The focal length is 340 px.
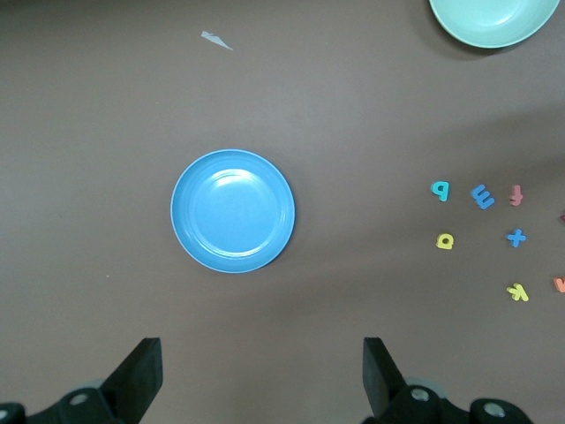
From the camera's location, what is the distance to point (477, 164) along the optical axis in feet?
1.80

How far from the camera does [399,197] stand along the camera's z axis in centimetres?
55.8

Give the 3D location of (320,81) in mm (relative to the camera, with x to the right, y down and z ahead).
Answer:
(56, -212, 541)

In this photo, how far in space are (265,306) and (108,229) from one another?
0.30 m

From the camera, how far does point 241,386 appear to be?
0.60 m

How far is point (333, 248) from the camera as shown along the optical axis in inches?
22.46

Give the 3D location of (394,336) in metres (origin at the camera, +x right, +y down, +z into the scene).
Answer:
(0.187, 0.208, 0.585)

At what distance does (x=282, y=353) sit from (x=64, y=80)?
0.58m

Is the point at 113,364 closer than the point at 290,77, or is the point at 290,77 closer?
the point at 290,77

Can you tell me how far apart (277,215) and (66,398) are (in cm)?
46.3

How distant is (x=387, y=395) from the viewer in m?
0.12

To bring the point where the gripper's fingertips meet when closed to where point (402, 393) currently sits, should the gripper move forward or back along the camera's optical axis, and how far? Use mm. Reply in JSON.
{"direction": "back", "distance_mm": 56}

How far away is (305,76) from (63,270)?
524 millimetres

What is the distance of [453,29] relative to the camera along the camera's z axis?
0.51m

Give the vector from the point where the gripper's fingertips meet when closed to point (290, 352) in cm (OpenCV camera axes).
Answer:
(1.9, 17.6, 42.9)

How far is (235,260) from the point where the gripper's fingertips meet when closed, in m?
0.41

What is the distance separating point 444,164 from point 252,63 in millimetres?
348

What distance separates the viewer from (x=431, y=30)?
52.7cm

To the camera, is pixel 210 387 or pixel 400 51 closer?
pixel 400 51

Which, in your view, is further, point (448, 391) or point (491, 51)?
point (448, 391)

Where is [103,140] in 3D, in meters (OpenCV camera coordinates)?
(-0.299, -0.125, 0.560)

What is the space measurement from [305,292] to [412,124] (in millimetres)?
325

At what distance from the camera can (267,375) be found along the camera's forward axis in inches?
23.60

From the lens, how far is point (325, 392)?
1.969 feet

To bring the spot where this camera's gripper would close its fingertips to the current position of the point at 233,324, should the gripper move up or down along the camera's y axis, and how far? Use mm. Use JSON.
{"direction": "down", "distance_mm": 126}
